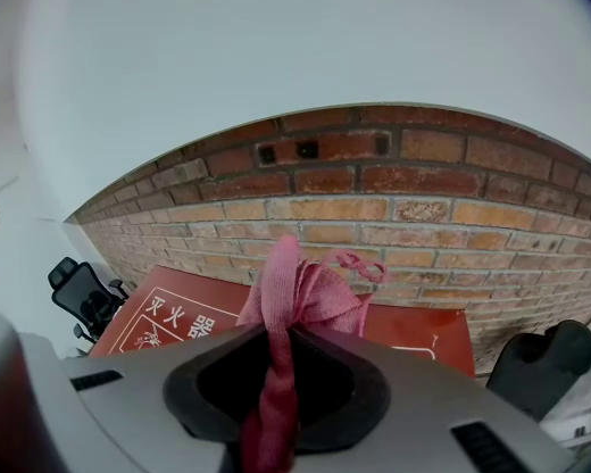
range to the box at (177, 321) - 133mm
the spot at (316, 133) ↔ the box at (177, 321) distance - 319mm
closest to lens, the cloth at (304, 287) or the spot at (238, 196) - The cloth at (304, 287)
depth at the spot at (214, 146) - 309mm
distance between the cloth at (304, 287) and the spot at (342, 135) - 253mm
distance from camera to the spot at (342, 135) - 252mm
